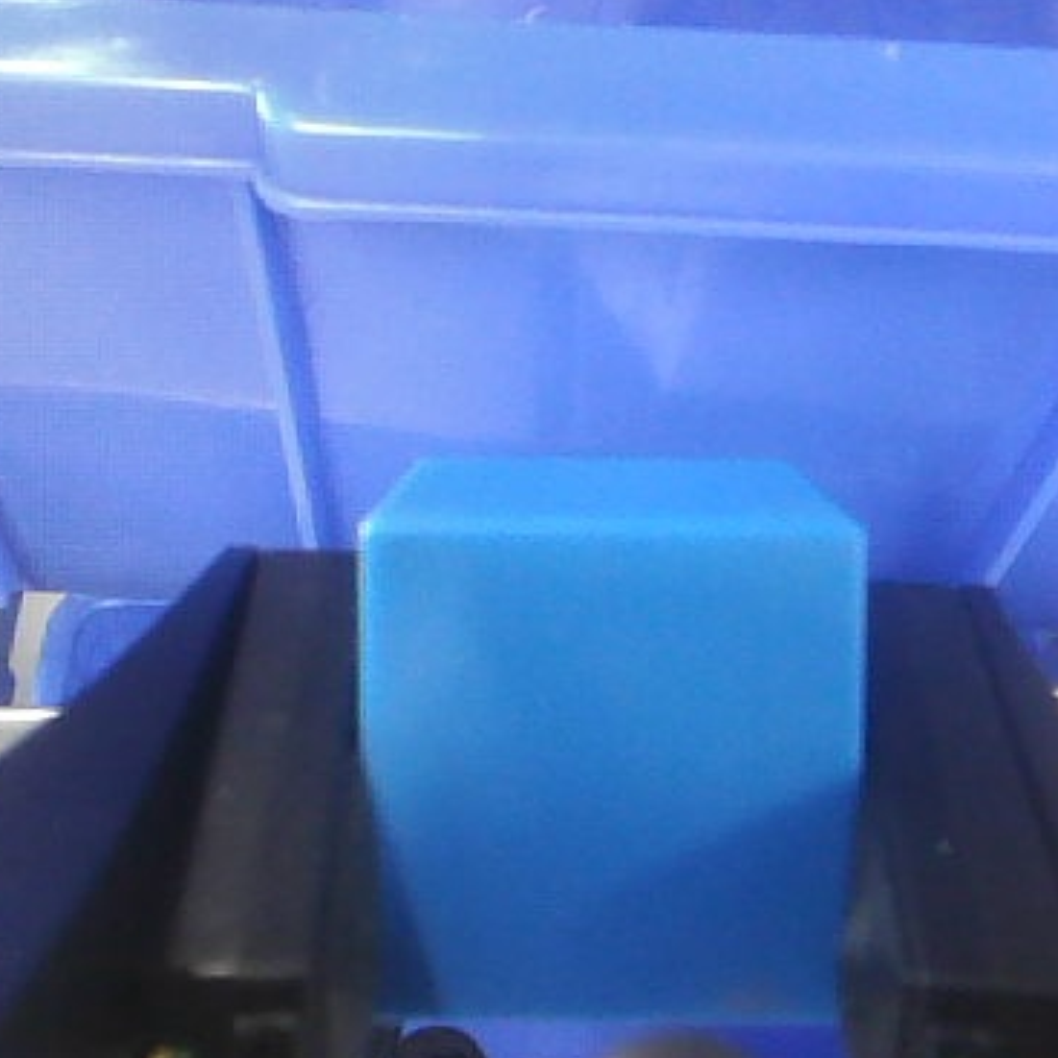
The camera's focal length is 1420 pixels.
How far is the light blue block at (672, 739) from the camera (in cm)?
9.4
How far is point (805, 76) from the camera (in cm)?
18.5
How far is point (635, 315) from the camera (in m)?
0.227
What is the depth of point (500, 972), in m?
0.097
